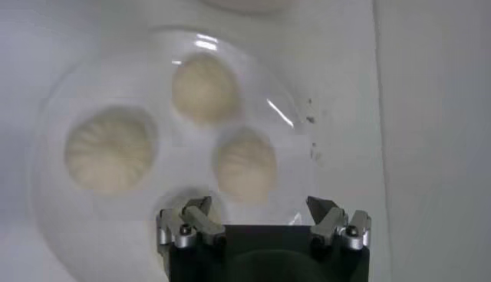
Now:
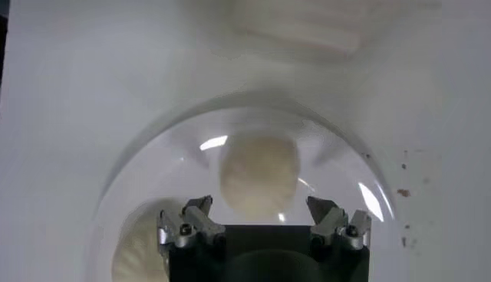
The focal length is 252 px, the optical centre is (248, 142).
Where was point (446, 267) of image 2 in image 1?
[338, 173]
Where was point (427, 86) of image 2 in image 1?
[325, 46]
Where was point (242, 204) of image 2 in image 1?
[187, 116]
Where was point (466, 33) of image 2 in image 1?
[348, 15]
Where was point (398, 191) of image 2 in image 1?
[307, 117]
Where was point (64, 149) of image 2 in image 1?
out of view
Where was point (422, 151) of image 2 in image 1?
[322, 90]
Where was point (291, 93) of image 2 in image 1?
[229, 33]
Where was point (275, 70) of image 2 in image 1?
[216, 13]
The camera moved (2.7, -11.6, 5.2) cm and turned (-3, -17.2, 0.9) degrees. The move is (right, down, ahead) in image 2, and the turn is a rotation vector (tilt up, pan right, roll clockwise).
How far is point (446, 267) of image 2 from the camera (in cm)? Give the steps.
In image 1: (338, 173)
Lens distortion: small
Without the rotation = (338, 173) rotated by (3, 17.2, -0.9) degrees = (437, 162)
Shift in y = 162 - 267 = -105 px
Pixels from centre = 162 - 142 = 20 px
Depth = (focal length · move down - pixels from centre · move ahead) / shift = (252 · (-11.6) - 20 · 5.2) / (-105) = (-2923.2 - 104) / (-105) = -3027.2 / (-105) = 28.8 cm
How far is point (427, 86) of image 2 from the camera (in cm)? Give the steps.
In image 1: (325, 46)
Lens distortion: small
Without the rotation = (325, 46) rotated by (3, 17.2, -0.9) degrees = (420, 12)
Shift in y = 12 - 86 = -74 px
Pixels from centre = 12 - 142 = -130 px
Depth = (focal length · move down - pixels from centre · move ahead) / shift = (252 · (-11.6) - (-130) · 5.2) / (-74) = (-2923.2 - (-676)) / (-74) = -2247.2 / (-74) = 30.4 cm
